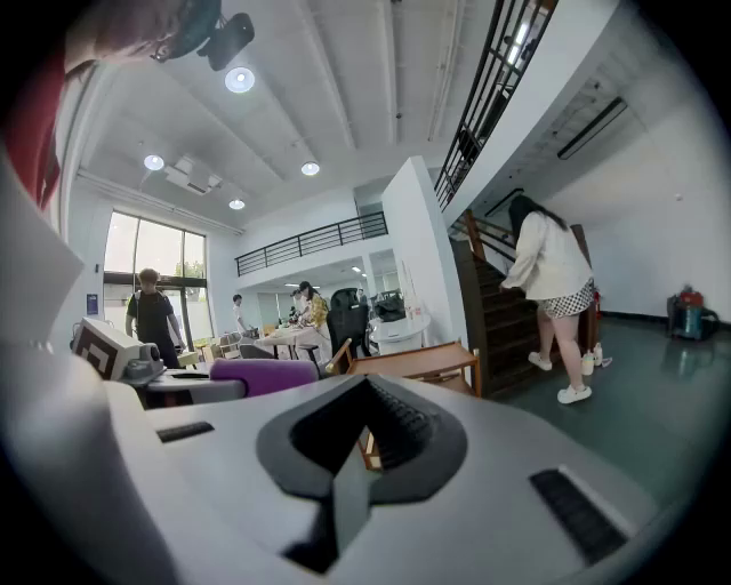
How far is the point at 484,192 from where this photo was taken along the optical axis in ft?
7.518

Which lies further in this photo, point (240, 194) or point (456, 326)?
point (240, 194)

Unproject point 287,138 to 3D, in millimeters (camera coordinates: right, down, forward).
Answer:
(-2160, -4197, 3610)

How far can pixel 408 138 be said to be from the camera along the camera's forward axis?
4.528 metres

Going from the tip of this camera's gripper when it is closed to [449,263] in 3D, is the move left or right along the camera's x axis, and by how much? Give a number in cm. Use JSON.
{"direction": "right", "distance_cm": 54.2}

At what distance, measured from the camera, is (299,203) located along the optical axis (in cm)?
541.4

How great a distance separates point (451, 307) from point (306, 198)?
604.8 centimetres

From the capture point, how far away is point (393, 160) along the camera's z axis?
488.3cm

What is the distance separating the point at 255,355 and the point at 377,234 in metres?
4.658

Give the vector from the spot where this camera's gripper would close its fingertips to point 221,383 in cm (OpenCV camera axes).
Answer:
(-13.9, 4.1, 2.5)

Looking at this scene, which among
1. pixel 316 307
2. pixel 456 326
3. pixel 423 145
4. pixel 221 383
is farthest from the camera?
pixel 423 145

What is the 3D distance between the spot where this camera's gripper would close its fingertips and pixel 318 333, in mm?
2490

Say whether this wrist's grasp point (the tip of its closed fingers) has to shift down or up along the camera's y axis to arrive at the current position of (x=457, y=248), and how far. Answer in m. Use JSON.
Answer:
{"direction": "up", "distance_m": 0.325}

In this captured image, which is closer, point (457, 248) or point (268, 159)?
point (457, 248)

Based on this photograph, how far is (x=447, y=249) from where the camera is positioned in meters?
1.037

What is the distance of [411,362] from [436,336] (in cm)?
85.4

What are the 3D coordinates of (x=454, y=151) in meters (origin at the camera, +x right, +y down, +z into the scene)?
(2.154, -3.398, 3.261)

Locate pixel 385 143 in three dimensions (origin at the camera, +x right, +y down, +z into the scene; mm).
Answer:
(660, -4884, 4689)

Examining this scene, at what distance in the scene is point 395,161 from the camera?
488.2 centimetres

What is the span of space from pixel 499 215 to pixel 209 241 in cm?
831.0

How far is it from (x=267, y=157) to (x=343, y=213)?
2931 mm

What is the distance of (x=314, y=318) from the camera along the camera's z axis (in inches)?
98.99

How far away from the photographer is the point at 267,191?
531.1 centimetres

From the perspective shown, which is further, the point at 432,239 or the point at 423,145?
the point at 423,145

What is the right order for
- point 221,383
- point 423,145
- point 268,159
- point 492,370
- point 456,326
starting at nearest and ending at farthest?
point 221,383
point 456,326
point 492,370
point 268,159
point 423,145

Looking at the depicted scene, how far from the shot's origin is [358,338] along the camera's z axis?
150.3 centimetres

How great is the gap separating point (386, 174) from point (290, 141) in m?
3.074
